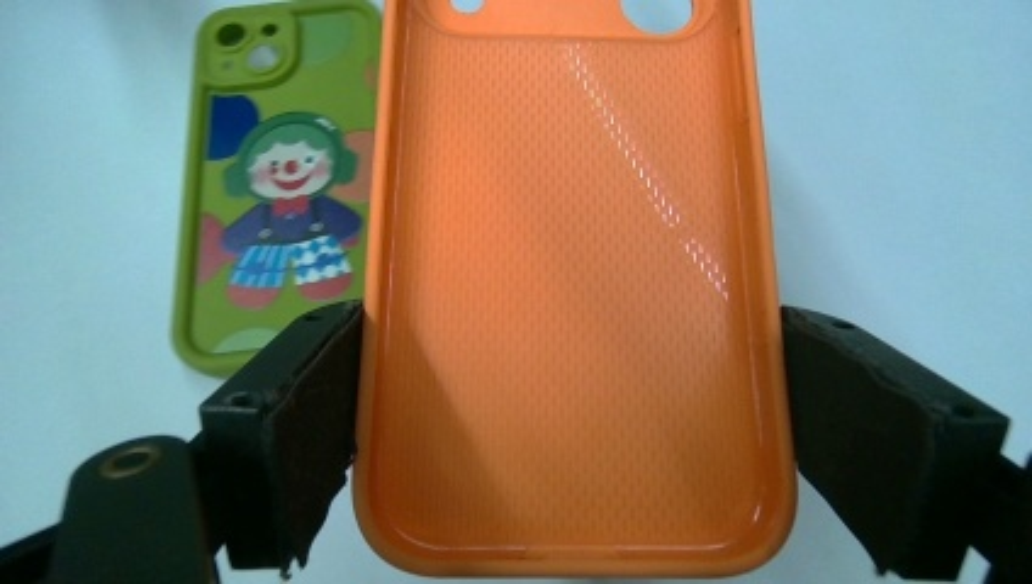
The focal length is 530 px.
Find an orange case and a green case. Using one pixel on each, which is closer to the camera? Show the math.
Orange case: pixel (575, 446), depth ≈ 8.2 cm
Green case: pixel (288, 54), depth ≈ 20.4 cm
Comparison: 8.2 < 20.4
Closer: orange case
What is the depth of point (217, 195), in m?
0.186
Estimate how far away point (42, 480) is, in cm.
16.7
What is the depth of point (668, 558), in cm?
7.6
